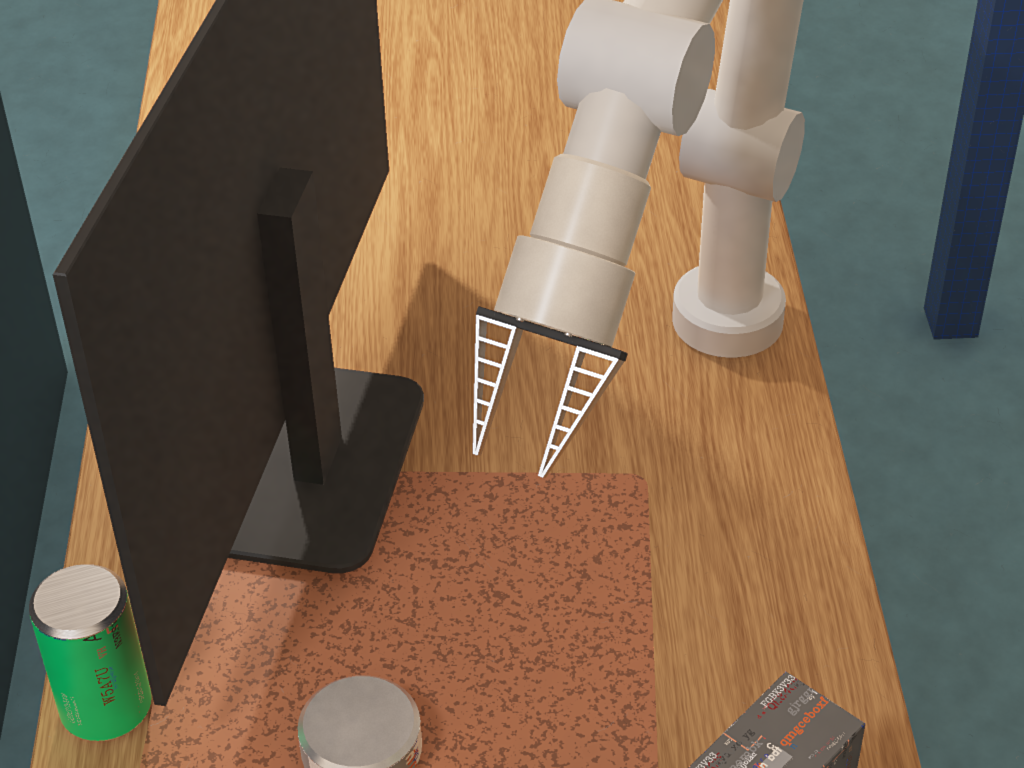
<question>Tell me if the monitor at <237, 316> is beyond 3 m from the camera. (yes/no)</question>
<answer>No.</answer>
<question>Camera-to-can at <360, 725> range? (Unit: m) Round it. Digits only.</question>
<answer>1.3</answer>
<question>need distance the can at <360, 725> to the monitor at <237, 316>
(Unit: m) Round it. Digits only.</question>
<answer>0.3</answer>
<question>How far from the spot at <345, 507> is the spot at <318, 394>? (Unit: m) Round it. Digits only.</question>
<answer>0.1</answer>
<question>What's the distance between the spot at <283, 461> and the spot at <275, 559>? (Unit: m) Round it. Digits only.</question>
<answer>0.1</answer>
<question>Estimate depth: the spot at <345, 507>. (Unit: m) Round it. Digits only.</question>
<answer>1.5</answer>
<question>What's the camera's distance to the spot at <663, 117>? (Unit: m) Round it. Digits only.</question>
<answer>1.2</answer>
